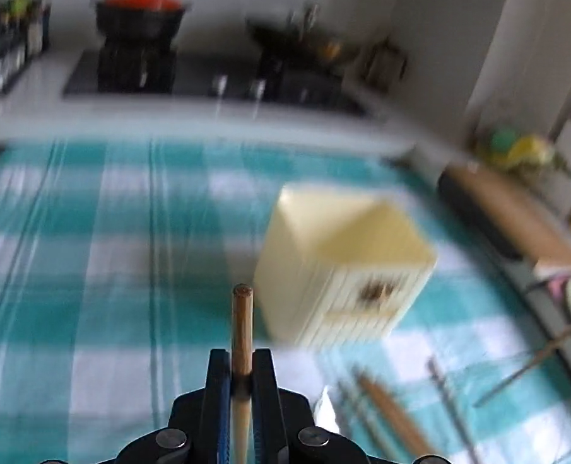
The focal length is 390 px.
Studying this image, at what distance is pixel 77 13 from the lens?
0.897m

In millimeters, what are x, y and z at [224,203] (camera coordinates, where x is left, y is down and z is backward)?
(92, -43, -584)

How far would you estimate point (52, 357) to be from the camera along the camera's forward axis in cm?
31.0

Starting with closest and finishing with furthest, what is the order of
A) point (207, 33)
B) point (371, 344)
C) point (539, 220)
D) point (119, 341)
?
point (119, 341) < point (371, 344) < point (539, 220) < point (207, 33)

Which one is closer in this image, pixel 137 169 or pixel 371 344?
pixel 371 344

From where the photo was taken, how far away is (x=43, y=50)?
0.860 metres

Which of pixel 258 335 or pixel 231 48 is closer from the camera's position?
pixel 258 335

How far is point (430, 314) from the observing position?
51.5 cm

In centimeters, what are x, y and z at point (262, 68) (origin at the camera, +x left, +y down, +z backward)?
(5.5, -45.5, -101.7)

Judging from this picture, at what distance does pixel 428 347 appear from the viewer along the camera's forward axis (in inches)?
18.31

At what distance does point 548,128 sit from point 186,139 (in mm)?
967

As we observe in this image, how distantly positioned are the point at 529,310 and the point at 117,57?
0.992m

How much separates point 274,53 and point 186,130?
378 millimetres

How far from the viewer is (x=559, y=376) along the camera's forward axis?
1.585ft

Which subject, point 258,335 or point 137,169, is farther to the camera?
point 137,169

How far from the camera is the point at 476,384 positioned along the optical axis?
432mm

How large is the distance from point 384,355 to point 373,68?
3.587 ft

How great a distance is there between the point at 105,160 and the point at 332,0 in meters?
0.979

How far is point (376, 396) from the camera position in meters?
0.382

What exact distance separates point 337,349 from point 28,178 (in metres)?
0.514

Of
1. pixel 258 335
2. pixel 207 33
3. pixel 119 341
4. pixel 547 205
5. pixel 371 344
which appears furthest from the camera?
pixel 207 33

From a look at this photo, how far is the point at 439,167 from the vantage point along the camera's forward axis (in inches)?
32.28

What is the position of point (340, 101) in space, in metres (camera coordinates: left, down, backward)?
(-0.152, -0.349, -0.997)
